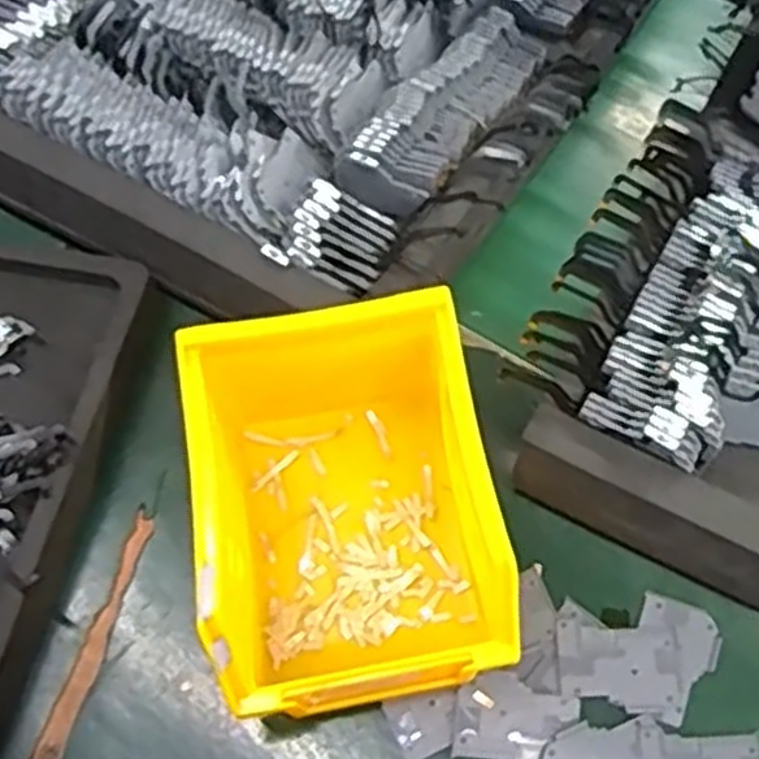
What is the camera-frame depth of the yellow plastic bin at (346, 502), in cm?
34.6
